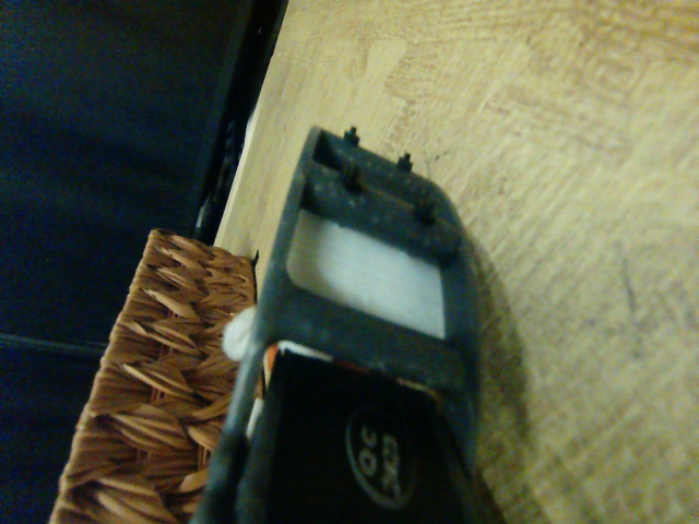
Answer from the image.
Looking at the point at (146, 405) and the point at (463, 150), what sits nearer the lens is the point at (463, 150).
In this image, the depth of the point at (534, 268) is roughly seven centimetres.
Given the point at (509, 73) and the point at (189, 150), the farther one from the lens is the point at (189, 150).
